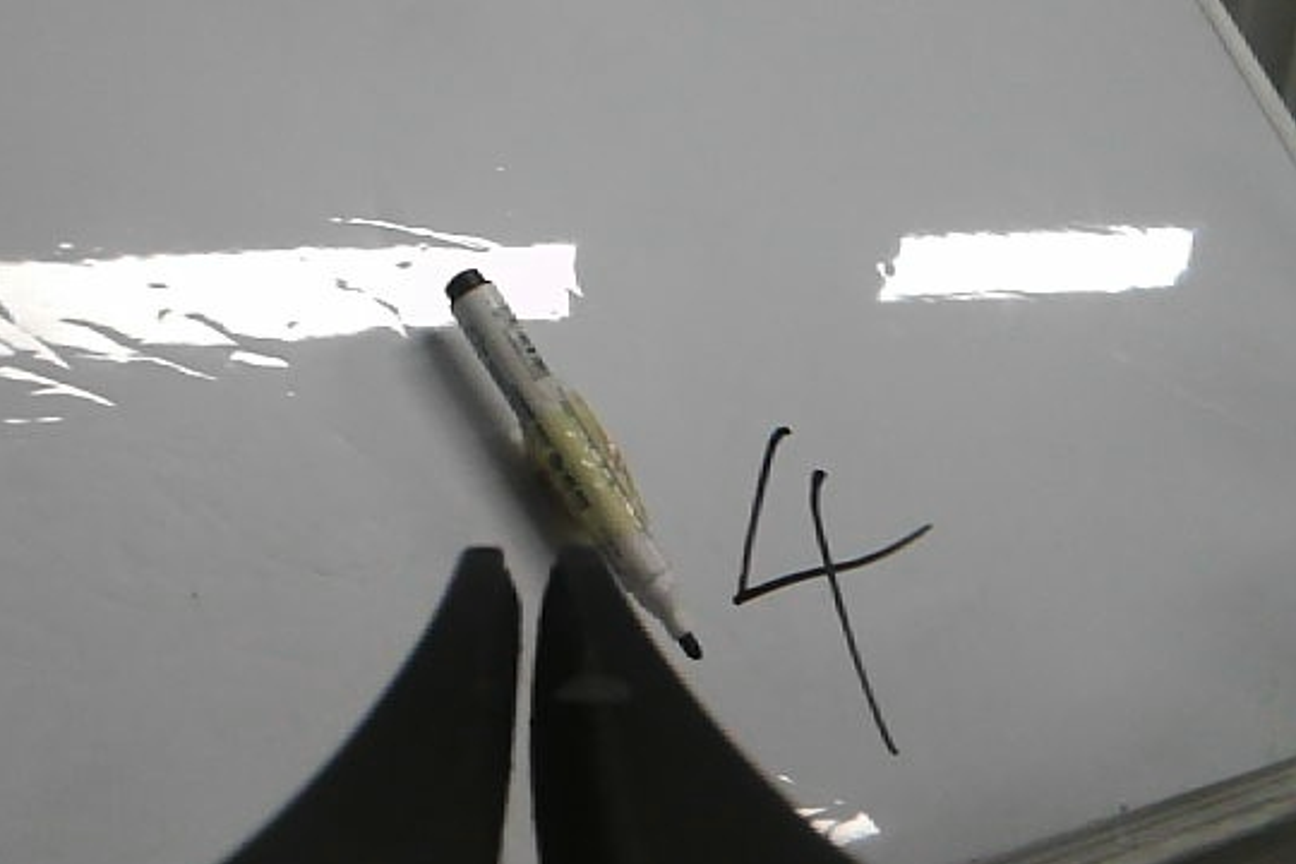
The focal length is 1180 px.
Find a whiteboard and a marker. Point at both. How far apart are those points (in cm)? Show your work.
Whiteboard: at (814, 90), depth ≈ 47.4 cm
Marker: at (570, 445), depth ≈ 34.3 cm
Difference across the image ≈ 16.2 cm
Depth difference = 47.4 - 34.3 = 13.1 cm
Distance = √(difference across the image² + depth difference²) = √(16.2² + 13.1²) = 20.8 cm
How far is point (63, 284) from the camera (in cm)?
32.7
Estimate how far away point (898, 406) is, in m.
0.42
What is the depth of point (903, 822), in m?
0.35
